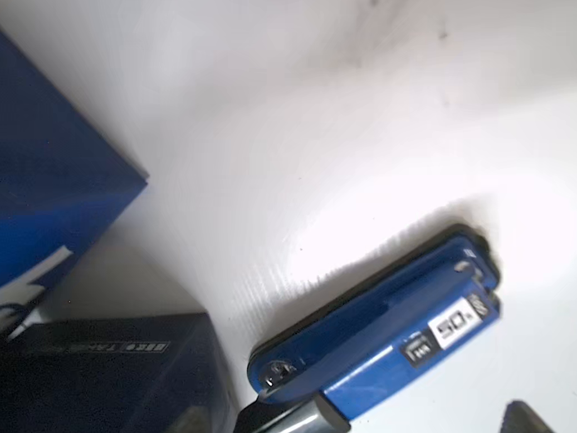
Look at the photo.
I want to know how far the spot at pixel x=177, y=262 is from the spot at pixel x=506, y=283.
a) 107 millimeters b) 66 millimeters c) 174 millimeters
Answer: c) 174 millimeters
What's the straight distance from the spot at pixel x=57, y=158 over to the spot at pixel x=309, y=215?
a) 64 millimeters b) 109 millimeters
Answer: b) 109 millimeters
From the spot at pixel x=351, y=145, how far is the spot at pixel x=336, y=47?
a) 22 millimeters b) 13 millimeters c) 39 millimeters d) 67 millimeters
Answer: c) 39 millimeters
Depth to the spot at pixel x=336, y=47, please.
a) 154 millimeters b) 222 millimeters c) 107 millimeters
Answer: a) 154 millimeters
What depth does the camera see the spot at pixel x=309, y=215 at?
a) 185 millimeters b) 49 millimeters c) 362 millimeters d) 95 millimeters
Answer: a) 185 millimeters
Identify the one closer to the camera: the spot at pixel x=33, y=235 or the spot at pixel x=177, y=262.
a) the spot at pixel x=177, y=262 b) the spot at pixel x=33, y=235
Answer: b) the spot at pixel x=33, y=235
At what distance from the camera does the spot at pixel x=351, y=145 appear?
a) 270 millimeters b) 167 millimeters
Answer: b) 167 millimeters
